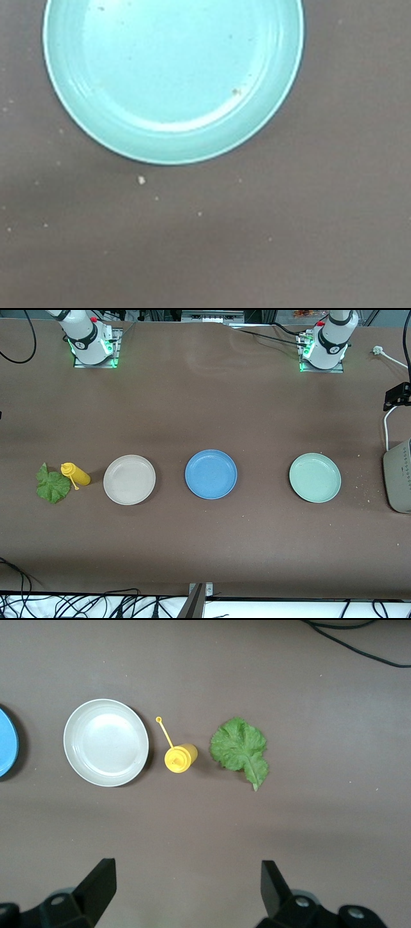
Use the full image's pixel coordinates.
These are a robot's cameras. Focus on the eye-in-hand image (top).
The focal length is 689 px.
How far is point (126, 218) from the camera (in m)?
0.583
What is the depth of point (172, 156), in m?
0.557
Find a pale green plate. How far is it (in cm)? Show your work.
Position in the image: (174, 32)
Edges: (43, 31), (303, 31)
Apparent size = 303 - 43 = 260 px
Actual size ~ 20.2 cm
Depth = focal length * actual size / apparent size = 689 * 20.2 / 260 = 53.5 cm
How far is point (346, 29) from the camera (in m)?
0.552
